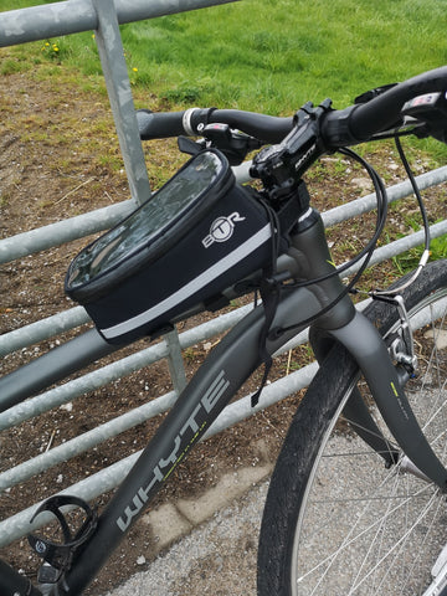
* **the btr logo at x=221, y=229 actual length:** 1.6 inches
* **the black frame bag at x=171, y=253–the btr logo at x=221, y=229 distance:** 1.9 inches
